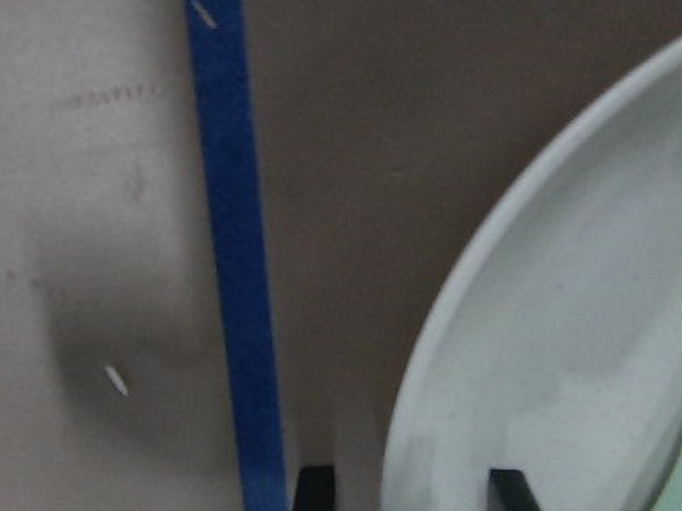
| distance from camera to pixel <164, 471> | 172 millimetres |
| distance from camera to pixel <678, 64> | 149 millimetres |
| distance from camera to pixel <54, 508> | 171 millimetres |
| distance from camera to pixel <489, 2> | 146 millimetres |
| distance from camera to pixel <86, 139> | 143 millimetres |
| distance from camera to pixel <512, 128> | 156 millimetres |
